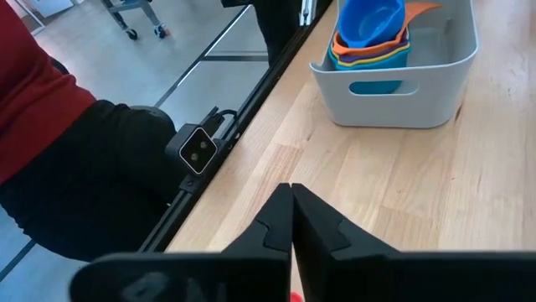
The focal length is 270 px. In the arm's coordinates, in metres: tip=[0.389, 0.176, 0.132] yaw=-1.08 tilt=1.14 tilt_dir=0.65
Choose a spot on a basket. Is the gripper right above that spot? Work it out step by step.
Basket: at (420, 106)
Going straight down, the gripper lands at: (340, 288)
Offset right in the picture ≈ 0.101 m
Offset up in the picture ≈ 0.133 m
Picture right, in the arm's axes = (cos(yaw), sin(yaw)) = (cos(-1.08), sin(-1.08)) = (0.471, -0.882)
Picture up, in the arm's axes = (-sin(yaw), cos(yaw)) = (0.882, 0.471)
Move = offset right · picture right + offset up · picture up = 0.101 · (0.471, -0.882) + 0.133 · (0.882, 0.471) = (0.165, -0.026) m
New position = tip + move = (0.389, 0.176) + (0.165, -0.026) = (0.554, 0.150) m
Distance to move = √(0.165² + (-0.026)²) = 0.167 m
Lined up (within 0.02 m)? 0.167 ≥ 0.02, so no
